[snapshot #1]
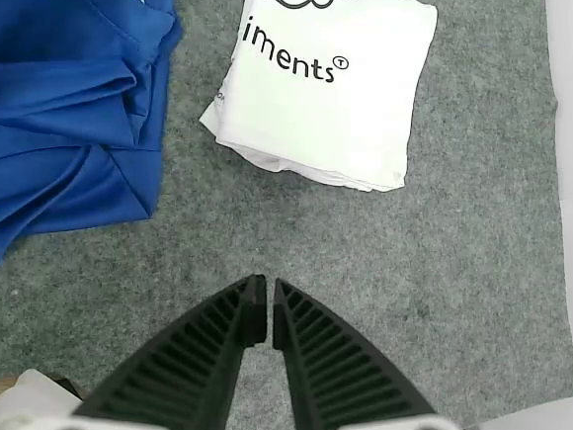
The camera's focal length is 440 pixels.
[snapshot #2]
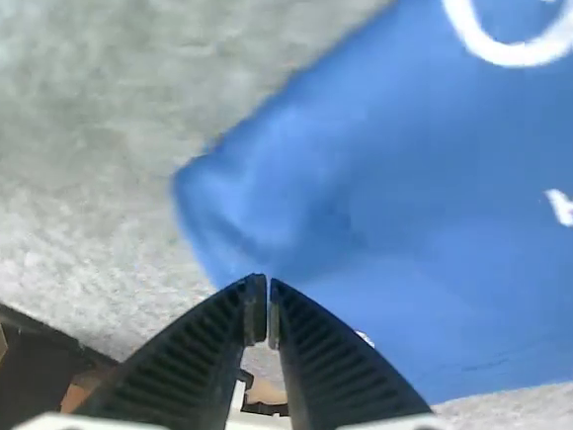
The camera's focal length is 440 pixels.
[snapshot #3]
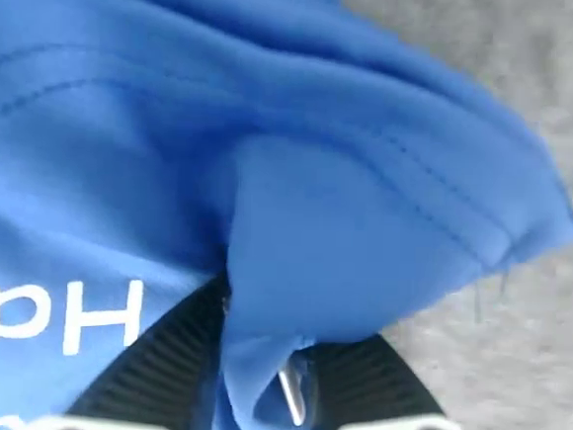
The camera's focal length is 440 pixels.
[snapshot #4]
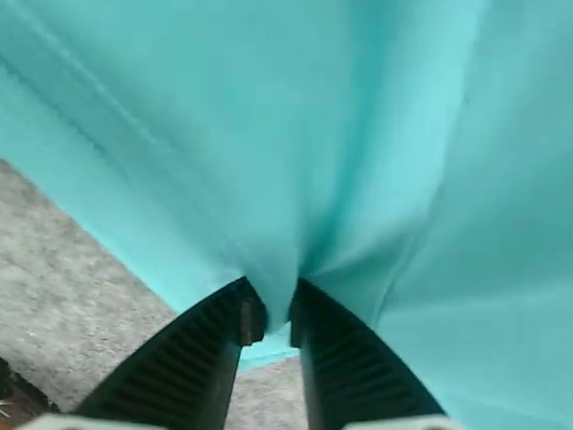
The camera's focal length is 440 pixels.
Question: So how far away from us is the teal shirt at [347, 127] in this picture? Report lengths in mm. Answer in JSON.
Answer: {"estimate_mm": 93}

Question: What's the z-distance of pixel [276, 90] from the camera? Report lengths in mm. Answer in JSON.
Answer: {"estimate_mm": 90}

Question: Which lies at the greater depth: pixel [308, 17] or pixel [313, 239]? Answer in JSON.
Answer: {"estimate": "pixel [313, 239]"}

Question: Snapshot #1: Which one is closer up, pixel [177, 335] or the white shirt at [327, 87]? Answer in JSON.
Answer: {"estimate": "pixel [177, 335]"}

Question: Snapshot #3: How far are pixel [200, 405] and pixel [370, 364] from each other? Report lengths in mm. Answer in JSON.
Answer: {"estimate_mm": 36}

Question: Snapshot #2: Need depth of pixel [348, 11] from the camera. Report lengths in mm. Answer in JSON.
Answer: {"estimate_mm": 124}

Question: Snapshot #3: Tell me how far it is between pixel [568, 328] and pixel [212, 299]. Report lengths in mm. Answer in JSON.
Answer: {"estimate_mm": 120}

